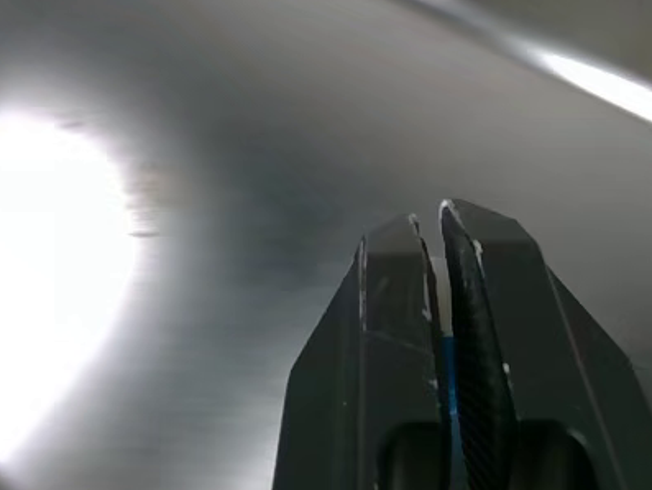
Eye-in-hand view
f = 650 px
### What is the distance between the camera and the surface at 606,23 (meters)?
Approximately 0.145 m.

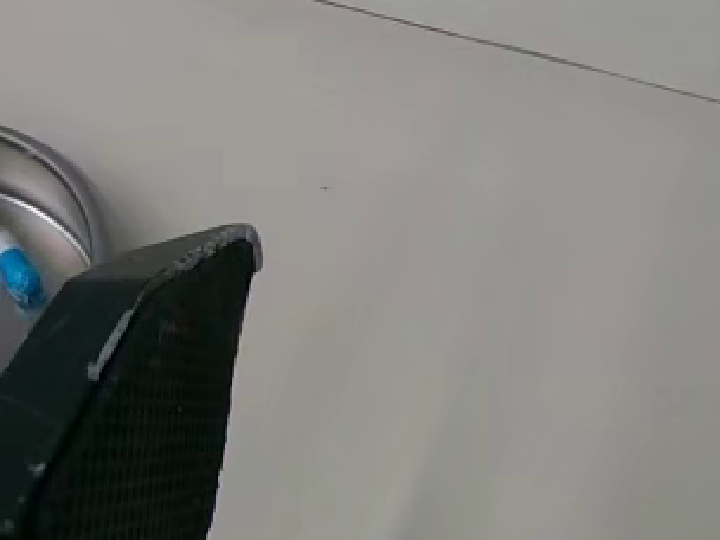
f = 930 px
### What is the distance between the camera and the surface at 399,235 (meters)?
Approximately 0.242 m.

